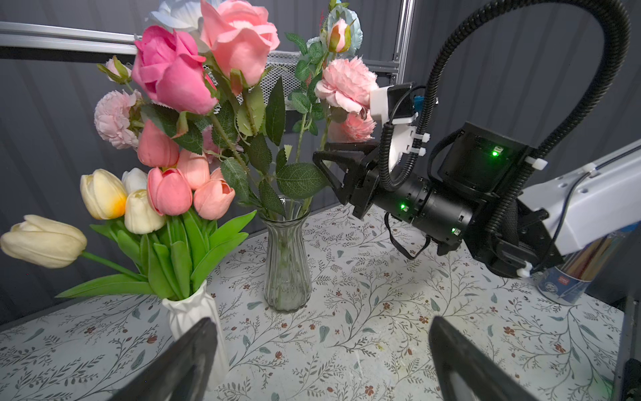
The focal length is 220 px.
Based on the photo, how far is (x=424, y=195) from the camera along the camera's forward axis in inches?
9.73

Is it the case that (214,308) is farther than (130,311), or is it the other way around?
(130,311)

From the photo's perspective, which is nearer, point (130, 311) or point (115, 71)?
point (115, 71)

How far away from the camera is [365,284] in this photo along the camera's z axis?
0.537 m

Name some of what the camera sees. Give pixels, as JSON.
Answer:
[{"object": "clear glass vase", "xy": [287, 264]}]

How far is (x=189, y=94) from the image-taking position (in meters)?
0.167

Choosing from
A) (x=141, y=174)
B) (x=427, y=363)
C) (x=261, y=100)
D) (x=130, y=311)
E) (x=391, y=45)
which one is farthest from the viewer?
(x=391, y=45)

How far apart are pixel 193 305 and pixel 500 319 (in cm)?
57.5

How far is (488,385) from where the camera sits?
0.204 ft

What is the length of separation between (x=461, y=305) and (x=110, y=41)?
32.72 inches

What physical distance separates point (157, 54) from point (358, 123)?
20.4cm

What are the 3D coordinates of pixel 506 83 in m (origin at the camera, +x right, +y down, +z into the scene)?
(0.502, -0.296, 0.605)

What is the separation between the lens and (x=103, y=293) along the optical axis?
220 mm

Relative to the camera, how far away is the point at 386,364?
0.389 meters

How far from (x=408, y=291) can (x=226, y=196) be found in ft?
1.527

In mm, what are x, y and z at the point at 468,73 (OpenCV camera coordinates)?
(443, -354, 668)

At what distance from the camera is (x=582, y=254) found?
1.482ft

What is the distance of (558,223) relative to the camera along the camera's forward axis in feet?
0.709
